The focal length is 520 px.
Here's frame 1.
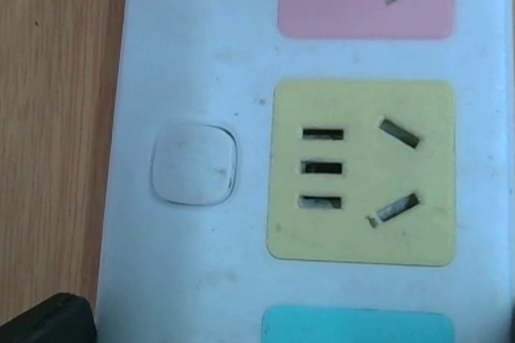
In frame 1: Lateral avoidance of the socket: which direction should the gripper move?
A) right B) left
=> B
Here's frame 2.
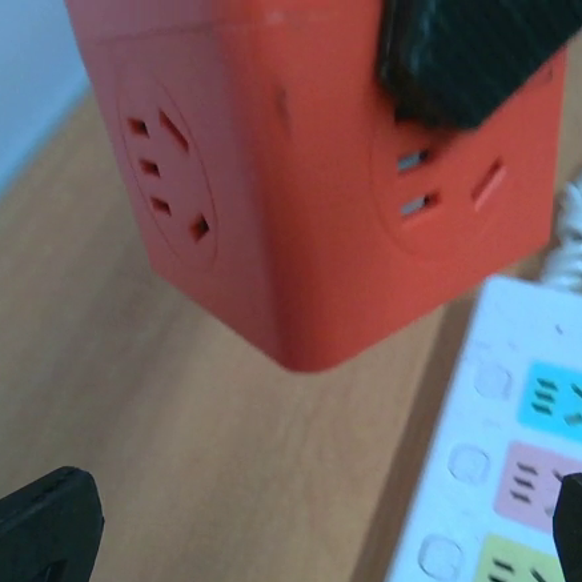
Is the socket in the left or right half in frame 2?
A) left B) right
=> B
